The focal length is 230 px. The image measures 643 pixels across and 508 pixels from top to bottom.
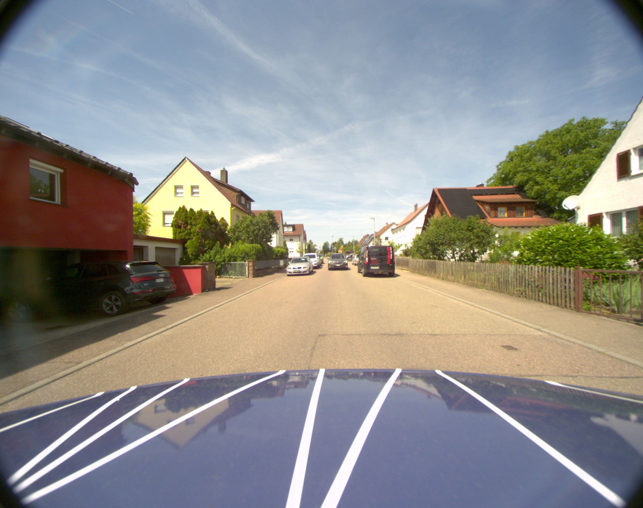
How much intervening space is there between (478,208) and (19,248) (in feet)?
105

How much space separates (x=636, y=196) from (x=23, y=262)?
24.5m

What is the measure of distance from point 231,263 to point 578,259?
1624cm

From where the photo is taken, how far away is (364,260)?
14.2 m

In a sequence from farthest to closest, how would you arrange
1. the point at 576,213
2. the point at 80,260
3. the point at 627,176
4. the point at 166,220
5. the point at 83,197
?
1. the point at 166,220
2. the point at 576,213
3. the point at 627,176
4. the point at 80,260
5. the point at 83,197

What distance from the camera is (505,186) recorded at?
27.8m

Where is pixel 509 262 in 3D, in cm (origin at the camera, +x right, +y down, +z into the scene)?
(800, 27, 968)

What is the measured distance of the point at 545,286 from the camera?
5.93 meters

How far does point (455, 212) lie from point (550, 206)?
10.9 m

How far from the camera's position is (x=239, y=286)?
12121 millimetres

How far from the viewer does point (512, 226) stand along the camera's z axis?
71.4 ft

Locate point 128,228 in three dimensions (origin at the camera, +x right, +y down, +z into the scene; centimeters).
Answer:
(-807, -118, 937)

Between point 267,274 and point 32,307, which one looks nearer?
point 32,307

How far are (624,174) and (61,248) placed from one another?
2259 centimetres

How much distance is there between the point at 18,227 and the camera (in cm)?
603

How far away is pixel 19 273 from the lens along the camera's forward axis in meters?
7.63

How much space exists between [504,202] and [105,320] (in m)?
31.4

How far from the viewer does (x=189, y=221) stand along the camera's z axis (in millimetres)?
15428

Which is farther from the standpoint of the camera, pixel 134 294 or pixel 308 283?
pixel 308 283

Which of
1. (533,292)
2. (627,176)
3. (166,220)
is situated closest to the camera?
(533,292)

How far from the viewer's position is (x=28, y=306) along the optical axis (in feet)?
21.2

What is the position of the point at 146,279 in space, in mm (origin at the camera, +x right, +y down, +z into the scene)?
(-5466, 717, 7005)

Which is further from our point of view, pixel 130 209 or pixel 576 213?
pixel 576 213
